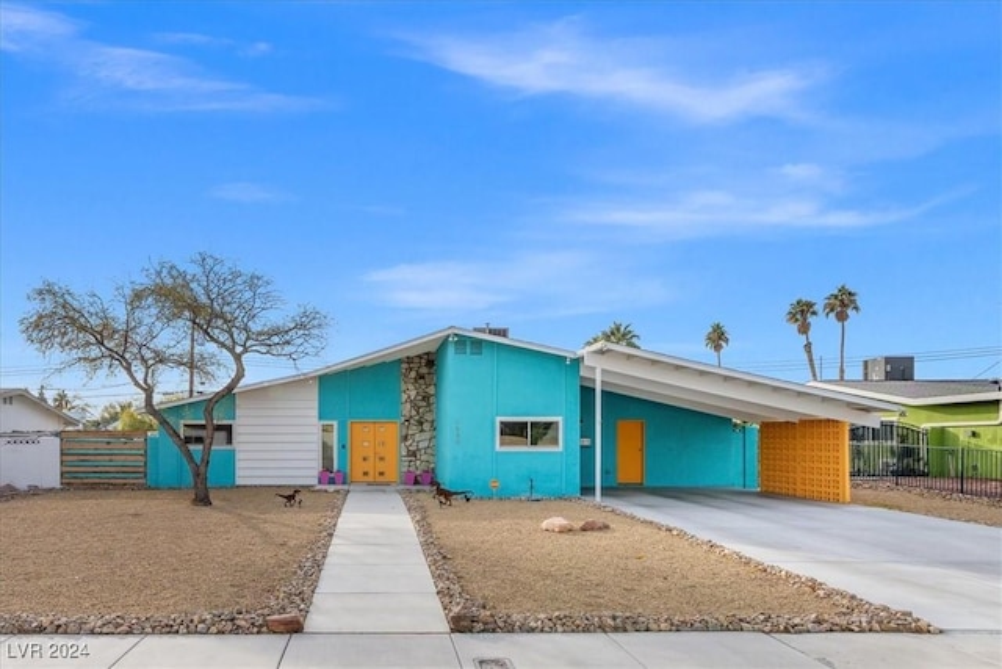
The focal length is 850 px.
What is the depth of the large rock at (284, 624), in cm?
679.3
